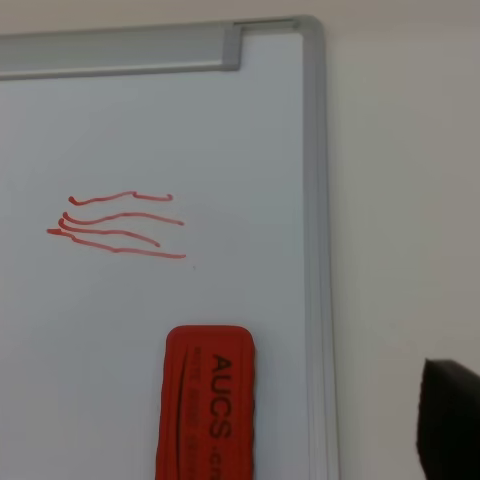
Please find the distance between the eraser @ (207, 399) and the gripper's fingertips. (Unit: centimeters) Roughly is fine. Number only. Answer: 27
